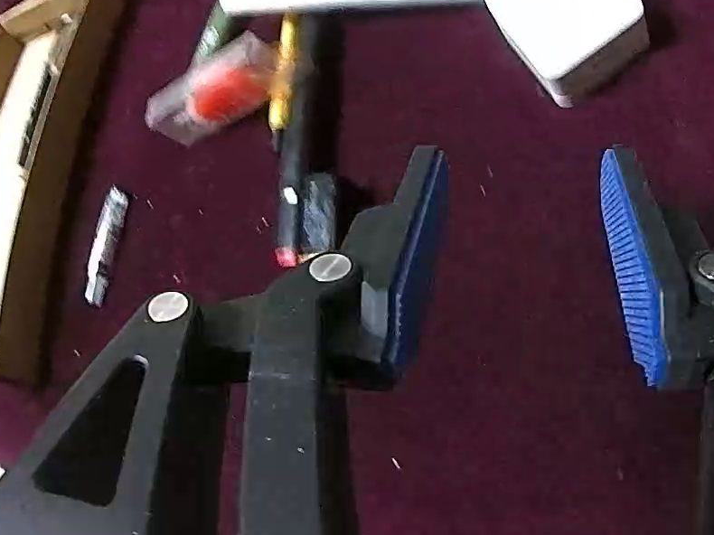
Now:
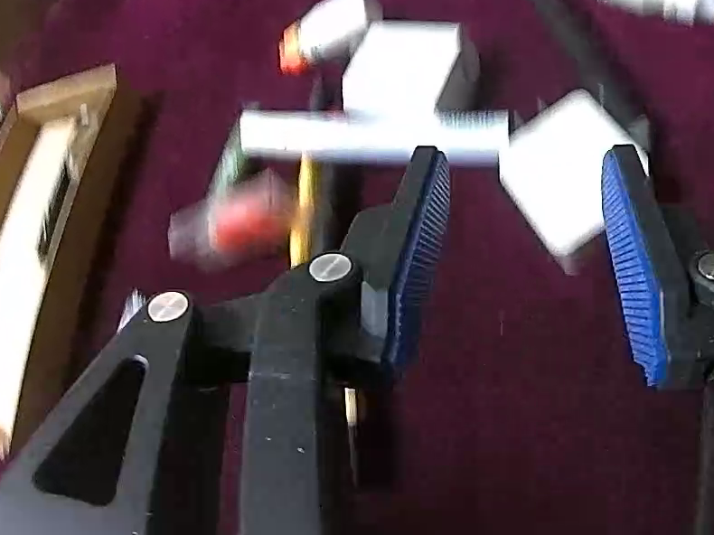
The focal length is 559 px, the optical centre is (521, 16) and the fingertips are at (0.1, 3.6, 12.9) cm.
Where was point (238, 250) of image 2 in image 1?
[219, 116]
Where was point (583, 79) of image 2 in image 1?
out of view
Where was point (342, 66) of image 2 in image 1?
out of view
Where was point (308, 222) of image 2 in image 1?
[289, 81]
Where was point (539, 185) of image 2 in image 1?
[527, 19]
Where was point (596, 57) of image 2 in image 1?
out of view
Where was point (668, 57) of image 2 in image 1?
out of view
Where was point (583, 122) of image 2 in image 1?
out of view
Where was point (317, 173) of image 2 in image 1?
[299, 31]
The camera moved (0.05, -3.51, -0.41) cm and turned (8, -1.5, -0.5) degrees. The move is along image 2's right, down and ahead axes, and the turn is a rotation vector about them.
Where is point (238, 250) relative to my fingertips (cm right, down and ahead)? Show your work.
In image 1: (219, 116)
Lens distortion: too large to triangulate
Depth: about 24.1 cm
Right of the camera: about -14.5 cm
Down from the camera: about 12.0 cm
Offset = (right, down, depth) - fingertips = (-14.5, 12.0, 24.1) - (0.1, 3.6, 12.9) = (-14.6, 8.4, 11.2) cm
Would the fingertips close on that exact spot? no
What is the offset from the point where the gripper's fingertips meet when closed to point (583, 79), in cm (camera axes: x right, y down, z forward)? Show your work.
In image 1: out of view, so can't triangulate
Depth: about 25.4 cm
Right of the camera = (x - centre x) * depth / focal length = (583 - 521) * 25.4 / 559 = 2.8 cm
Down from the camera = (y - centre y) * depth / focal length = (79 - 16) * 25.4 / 559 = 2.9 cm
Offset = (right, down, depth) - fingertips = (2.8, 2.9, 25.4) - (0.1, 3.6, 12.9) = (2.7, -0.7, 12.5) cm
Would the fingertips close on that exact spot? no
